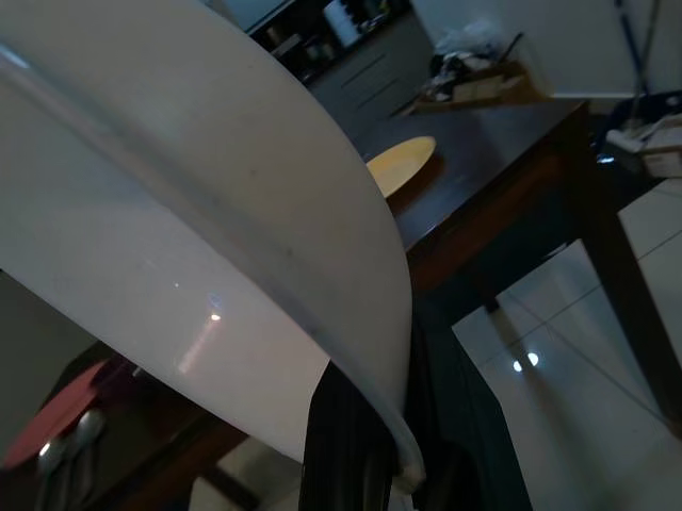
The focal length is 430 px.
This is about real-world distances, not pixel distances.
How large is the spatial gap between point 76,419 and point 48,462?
0.353ft

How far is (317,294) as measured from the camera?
0.069 m

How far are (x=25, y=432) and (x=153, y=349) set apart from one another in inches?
34.04

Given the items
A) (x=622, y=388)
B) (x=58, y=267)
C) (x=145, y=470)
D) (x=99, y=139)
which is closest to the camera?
(x=99, y=139)

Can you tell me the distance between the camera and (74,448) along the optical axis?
592 mm

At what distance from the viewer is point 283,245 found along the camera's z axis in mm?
68

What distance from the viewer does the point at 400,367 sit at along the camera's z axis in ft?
0.236

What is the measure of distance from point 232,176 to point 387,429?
0.046m

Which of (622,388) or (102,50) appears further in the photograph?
(622,388)

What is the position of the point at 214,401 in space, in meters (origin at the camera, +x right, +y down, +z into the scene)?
(-0.054, 0.064, 0.183)

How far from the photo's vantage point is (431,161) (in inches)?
24.88

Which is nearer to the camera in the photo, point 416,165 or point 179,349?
point 179,349

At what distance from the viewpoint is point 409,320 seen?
0.079m

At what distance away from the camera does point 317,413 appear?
0.074 m

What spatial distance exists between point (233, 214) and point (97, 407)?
30.55 inches

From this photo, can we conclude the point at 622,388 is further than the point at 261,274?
Yes

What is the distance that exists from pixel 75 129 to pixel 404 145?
2.239 ft

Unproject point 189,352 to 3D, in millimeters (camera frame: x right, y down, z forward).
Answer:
(-66, 44, 186)

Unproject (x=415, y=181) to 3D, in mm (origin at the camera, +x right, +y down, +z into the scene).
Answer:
(104, -99, 611)

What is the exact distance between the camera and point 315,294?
6.8cm

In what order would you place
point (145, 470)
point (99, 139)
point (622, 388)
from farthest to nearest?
point (622, 388) > point (145, 470) > point (99, 139)

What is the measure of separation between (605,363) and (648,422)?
148 millimetres

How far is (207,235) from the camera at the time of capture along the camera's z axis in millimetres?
65
